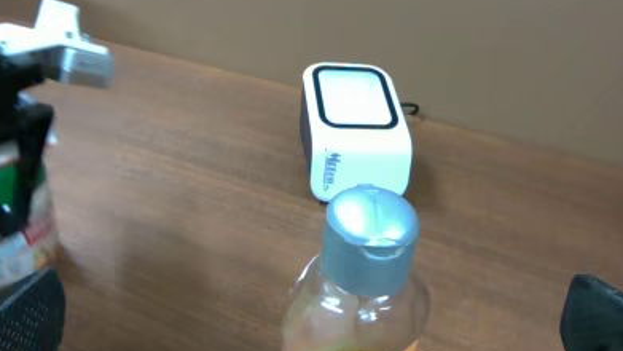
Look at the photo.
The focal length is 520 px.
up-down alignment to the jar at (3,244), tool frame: Down by 136 mm.
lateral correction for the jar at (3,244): Left.
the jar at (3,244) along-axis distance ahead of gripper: 180 mm.
